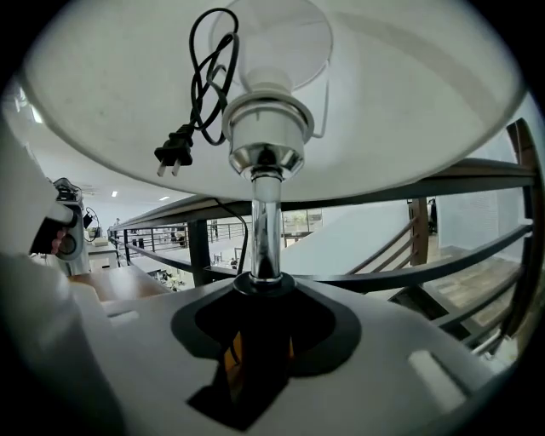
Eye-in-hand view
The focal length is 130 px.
> Depth-wise, which is further back, the spot at pixel [232, 272] or the spot at pixel [248, 203]?
the spot at pixel [232, 272]
> What's the z-distance of the spot at pixel [351, 202] from the camera? I need it in centimetres.
21.7 centimetres
> What distance is there between the spot at pixel [351, 202] and the spot at pixel [248, 203]? I need it in centimetres.
20.8 centimetres
